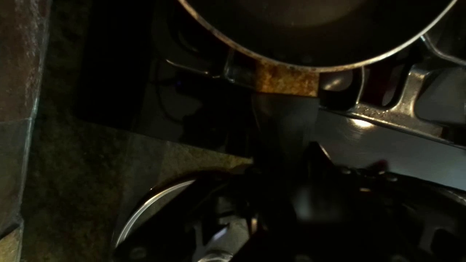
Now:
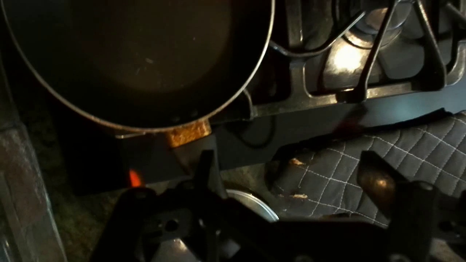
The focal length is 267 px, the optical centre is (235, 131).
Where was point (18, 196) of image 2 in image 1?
[1, 79]
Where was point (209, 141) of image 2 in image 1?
[310, 108]
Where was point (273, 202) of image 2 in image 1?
hidden
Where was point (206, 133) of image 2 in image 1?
[312, 93]
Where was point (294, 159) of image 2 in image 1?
hidden
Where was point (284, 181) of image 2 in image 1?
hidden
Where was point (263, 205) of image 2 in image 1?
hidden
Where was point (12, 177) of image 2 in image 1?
[7, 49]
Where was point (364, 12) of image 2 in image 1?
out of view
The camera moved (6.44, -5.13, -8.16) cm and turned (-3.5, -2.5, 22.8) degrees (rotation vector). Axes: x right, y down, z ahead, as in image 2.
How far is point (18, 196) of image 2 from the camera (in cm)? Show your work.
In image 1: (1, 79)
Lens distortion: small
Without the rotation = (1, 79) rotated by (3.5, 2.5, -22.8) degrees = (15, 154)
Disparity in y = 154 - 196 = -42 px
Pixels from centre = 154 - 131 = 23 px
Depth = (focal length × move down - pixels from centre × move ahead) / disparity = (267 × (-5.13) - 23 × (-8.16)) / (-42) = (-1369.71 - (-187.68)) / (-42) = -1182.03 / (-42) = 28.1 cm
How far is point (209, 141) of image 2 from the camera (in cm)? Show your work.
In image 1: (310, 108)
Lens distortion: small
Without the rotation = (310, 108) rotated by (3.5, 2.5, -22.8) degrees = (305, 61)
Disparity in x = 305 - 209 = 96 px
Pixels from centre = 305 - 235 = 70 px
Depth = (focal length × move right - pixels from centre × move ahead) / disparity = (267 × 6.44 - 70 × (-8.16)) / 96 = (1719.48 - (-571.2)) / 96 = 2290.68 / 96 = 23.9 cm
